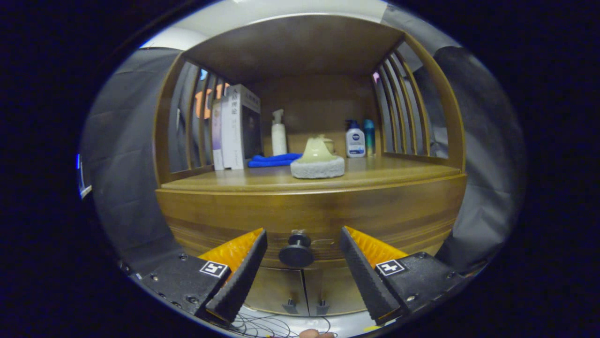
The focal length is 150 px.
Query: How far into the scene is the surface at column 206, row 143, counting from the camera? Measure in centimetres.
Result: roughly 36.1 centimetres
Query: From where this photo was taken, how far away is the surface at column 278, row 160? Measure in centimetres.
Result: roughly 37.0 centimetres
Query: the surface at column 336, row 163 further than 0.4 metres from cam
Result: no
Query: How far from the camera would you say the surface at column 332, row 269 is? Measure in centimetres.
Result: roughly 16.0 centimetres
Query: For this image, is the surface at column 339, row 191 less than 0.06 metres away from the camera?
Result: no
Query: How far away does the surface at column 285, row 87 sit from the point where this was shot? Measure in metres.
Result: roughly 0.468 metres
